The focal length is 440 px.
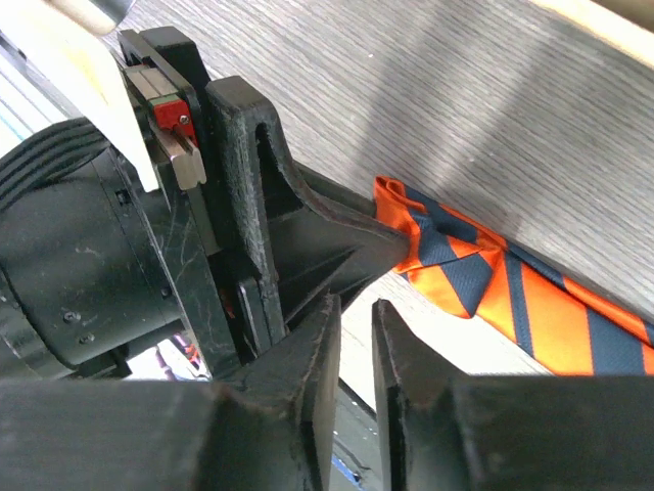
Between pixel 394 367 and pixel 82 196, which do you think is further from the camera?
pixel 82 196

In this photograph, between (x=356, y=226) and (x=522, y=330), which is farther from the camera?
(x=522, y=330)

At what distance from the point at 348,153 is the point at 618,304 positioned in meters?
0.14

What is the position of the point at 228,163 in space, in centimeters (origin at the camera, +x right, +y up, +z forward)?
(-2.5, 2.1, 11.7)

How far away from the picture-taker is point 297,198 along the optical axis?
13.5 cm

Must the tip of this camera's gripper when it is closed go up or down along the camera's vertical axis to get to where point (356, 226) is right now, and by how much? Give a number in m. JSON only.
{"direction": "up", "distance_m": 0.027}

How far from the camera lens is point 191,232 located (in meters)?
0.11

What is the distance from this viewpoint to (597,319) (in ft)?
0.56

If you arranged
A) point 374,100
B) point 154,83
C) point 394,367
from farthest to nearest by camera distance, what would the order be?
1. point 374,100
2. point 154,83
3. point 394,367

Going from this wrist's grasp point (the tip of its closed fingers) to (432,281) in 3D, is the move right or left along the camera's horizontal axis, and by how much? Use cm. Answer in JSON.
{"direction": "right", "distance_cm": 3.8}

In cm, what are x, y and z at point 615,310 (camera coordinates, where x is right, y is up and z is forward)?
(11.8, -2.6, 17.0)

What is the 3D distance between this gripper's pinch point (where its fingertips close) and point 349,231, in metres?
0.03

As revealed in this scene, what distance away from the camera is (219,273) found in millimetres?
139

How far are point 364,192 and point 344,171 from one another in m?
0.02

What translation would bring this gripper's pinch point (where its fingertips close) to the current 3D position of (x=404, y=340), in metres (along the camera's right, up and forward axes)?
(0.008, -0.002, -0.050)

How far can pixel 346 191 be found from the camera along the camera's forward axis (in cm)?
20.2

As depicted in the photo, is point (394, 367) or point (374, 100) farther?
point (374, 100)

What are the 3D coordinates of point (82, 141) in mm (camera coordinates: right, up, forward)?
(-63, 27, 119)

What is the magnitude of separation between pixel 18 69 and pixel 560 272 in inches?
18.00

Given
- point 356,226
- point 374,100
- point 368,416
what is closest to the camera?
point 356,226

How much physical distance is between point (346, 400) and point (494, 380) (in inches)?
10.81

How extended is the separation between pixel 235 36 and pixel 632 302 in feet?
0.78

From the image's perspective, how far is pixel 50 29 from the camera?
9.4 cm

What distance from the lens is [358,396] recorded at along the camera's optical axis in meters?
0.29

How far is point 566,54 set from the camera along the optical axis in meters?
0.16

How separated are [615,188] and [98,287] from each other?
0.18 m

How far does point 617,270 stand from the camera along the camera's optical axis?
0.556 feet
